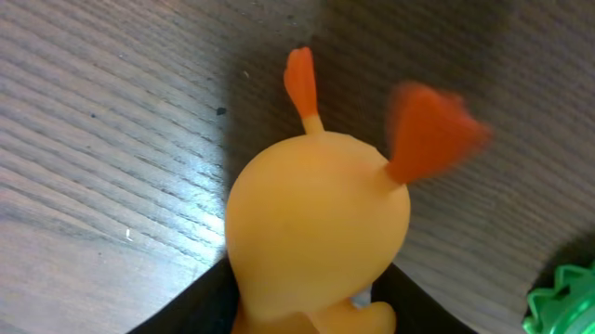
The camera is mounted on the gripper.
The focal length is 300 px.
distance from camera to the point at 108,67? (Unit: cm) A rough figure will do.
10 cm or so.
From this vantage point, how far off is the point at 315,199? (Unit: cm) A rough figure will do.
Roughly 8 cm from the viewpoint.
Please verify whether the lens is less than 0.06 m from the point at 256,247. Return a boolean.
false
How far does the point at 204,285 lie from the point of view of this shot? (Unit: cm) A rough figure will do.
It's about 7 cm away.
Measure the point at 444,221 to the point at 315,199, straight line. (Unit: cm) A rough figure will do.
~7 cm
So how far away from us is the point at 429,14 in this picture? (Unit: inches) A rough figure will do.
Its depth is about 4 in.
